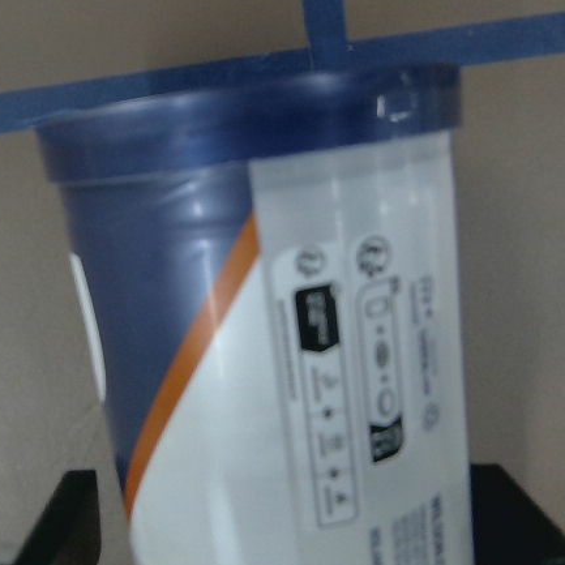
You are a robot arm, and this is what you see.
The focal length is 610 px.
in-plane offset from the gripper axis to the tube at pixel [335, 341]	Right by 0 inches / up by 2 inches.
